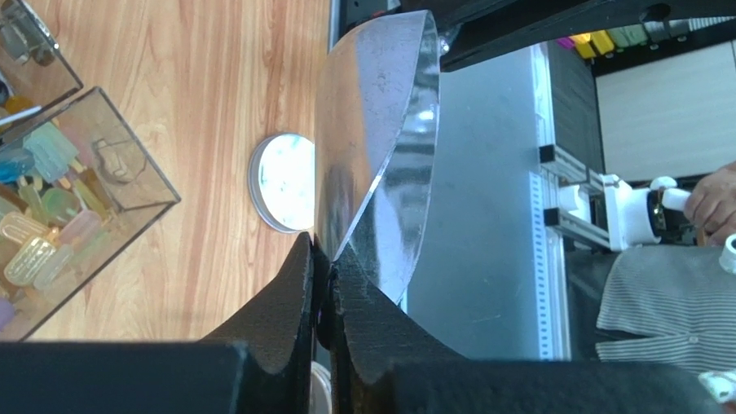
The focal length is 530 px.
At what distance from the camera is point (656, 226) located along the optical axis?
1.063 m

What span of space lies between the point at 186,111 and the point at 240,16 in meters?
0.110

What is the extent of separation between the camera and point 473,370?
0.034 meters

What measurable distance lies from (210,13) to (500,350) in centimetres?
54.6

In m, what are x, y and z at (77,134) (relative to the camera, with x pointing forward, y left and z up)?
(0.305, 0.176, 0.044)

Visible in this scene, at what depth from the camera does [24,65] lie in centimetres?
27.4

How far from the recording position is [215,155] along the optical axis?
1.343 ft

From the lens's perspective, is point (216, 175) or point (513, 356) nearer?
point (216, 175)

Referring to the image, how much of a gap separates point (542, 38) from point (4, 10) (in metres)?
0.264

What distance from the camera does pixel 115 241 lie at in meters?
0.336

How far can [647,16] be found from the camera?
19.8 centimetres

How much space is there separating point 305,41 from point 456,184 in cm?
28.3

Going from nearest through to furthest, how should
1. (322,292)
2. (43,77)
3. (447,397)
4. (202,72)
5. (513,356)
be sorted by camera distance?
(447,397) < (322,292) < (43,77) < (202,72) < (513,356)

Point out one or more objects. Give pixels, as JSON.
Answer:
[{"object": "clear divided box", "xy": [118, 161]}]

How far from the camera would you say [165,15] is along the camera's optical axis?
0.387m

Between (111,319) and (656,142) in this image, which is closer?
(111,319)

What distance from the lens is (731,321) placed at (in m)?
0.838

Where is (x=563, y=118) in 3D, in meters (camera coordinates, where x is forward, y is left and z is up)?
(3.633, -1.305, 0.598)
